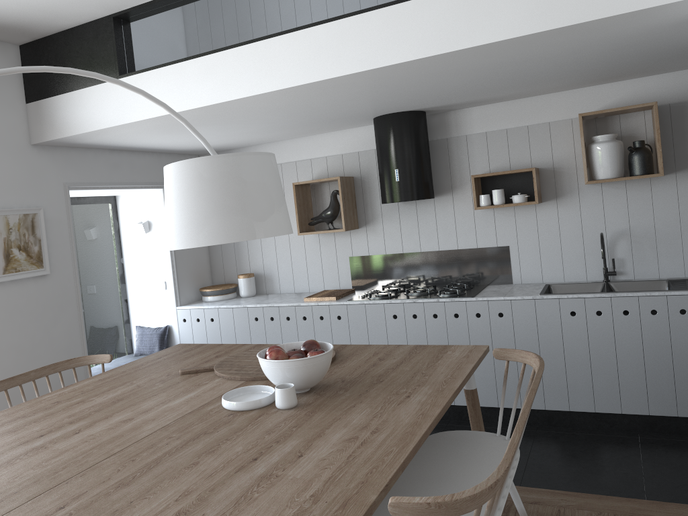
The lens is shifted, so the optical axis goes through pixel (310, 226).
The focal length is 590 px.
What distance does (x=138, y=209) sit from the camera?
5.51 meters

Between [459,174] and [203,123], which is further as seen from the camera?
[459,174]

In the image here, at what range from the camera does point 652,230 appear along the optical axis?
4135mm

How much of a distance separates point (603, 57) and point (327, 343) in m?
2.27

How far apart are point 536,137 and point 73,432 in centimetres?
369

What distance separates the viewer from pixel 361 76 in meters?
3.12

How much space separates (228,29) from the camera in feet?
11.3

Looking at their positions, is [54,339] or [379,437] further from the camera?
[54,339]

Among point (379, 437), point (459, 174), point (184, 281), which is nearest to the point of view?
point (379, 437)

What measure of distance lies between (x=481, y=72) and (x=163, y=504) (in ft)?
9.10

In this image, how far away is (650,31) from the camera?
9.28 feet

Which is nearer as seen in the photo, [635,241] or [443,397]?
[443,397]

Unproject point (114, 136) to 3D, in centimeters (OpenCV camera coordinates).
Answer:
(-137, -63, 417)

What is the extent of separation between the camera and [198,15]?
353 cm

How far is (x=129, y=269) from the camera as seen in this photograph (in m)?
5.60

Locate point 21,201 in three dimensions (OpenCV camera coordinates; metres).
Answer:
(-1.97, -0.17, 4.06)

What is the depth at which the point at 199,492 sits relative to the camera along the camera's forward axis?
5.23 feet

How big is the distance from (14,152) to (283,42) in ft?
6.89

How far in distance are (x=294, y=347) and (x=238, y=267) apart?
321 centimetres

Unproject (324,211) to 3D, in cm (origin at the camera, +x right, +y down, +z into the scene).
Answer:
(12, -13, 506)

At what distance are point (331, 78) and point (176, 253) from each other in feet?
9.39

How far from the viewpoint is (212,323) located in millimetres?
5195

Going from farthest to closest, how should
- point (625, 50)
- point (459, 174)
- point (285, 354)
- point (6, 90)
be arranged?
point (459, 174) → point (6, 90) → point (625, 50) → point (285, 354)
